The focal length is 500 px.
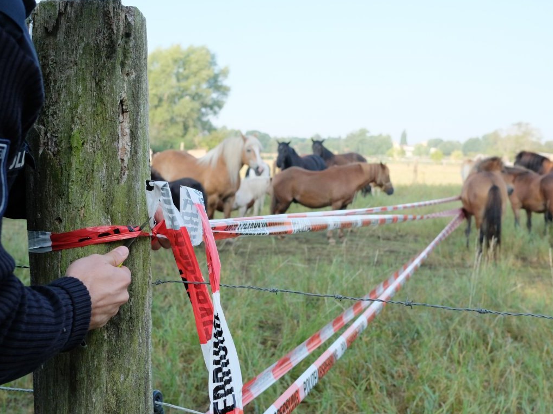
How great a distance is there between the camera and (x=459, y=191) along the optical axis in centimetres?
1878

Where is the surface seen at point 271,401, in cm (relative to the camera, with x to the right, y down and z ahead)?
(-3, 114, 295)

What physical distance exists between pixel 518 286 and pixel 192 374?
2989 millimetres

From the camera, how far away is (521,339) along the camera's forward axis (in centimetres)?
377

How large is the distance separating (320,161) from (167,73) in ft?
132

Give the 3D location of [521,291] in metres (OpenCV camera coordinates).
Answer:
(2.36, 0.82, 4.87)

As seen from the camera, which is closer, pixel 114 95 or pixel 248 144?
pixel 114 95

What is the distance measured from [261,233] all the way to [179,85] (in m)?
52.3

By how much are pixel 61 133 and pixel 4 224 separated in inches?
425

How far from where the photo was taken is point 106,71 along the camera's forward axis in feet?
4.06

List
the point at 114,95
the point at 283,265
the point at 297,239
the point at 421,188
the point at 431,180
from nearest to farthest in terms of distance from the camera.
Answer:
the point at 114,95
the point at 283,265
the point at 297,239
the point at 421,188
the point at 431,180

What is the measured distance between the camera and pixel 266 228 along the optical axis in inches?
75.2

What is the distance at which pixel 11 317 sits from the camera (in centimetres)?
86

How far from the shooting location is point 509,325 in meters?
3.92

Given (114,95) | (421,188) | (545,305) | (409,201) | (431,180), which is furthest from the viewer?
(431,180)

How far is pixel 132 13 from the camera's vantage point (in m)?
1.26

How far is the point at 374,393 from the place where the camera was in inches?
117

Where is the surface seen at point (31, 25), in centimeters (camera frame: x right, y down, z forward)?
(-62, -46, 126)

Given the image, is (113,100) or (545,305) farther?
(545,305)

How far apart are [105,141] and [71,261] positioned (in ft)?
1.03

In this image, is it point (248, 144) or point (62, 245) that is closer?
point (62, 245)

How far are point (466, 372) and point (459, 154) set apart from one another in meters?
68.4

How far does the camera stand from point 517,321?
154 inches
